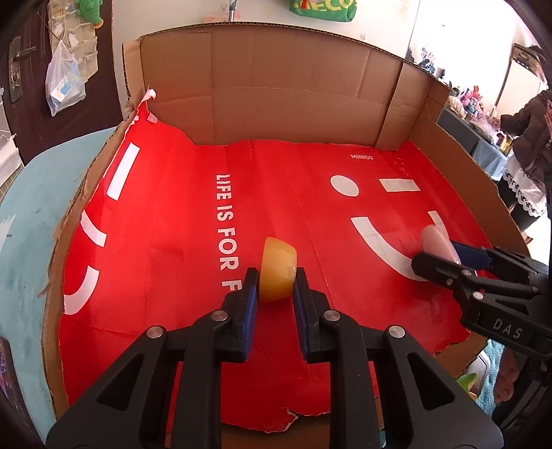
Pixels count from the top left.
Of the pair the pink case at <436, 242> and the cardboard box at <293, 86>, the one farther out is the cardboard box.
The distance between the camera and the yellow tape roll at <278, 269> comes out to 105 millimeters.
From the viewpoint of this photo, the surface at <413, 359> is 50 millimeters away.
